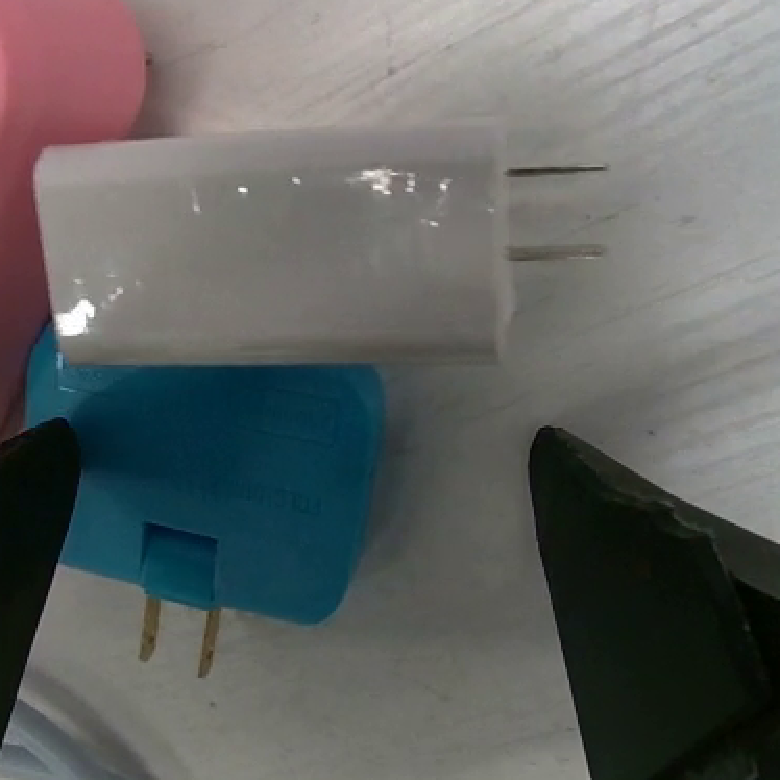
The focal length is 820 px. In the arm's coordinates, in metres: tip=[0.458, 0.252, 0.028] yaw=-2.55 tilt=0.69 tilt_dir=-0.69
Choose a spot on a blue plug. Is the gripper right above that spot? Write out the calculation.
Blue plug: pixel (226, 478)
Going straight down, the gripper lands at: (301, 447)
Offset right in the picture ≈ -0.012 m
Offset up in the picture ≈ -0.005 m
Picture right, in the arm's axes = (cos(yaw), sin(yaw)) = (cos(-2.55), sin(-2.55)) = (-0.830, -0.558)
Picture up, in the arm's axes = (-sin(yaw), cos(yaw)) = (0.558, -0.830)
Move = offset right · picture right + offset up · picture up = -0.012 · (-0.830, -0.558) + (-0.005) · (0.558, -0.830) = (0.007, 0.011) m
New position = tip + move = (0.458, 0.252) + (0.007, 0.011) = (0.465, 0.263) m
Length of the move = √(0.007² + 0.011²) = 0.013 m
Lined up (within 0.02 m)? 0.013 < 0.02, so yes
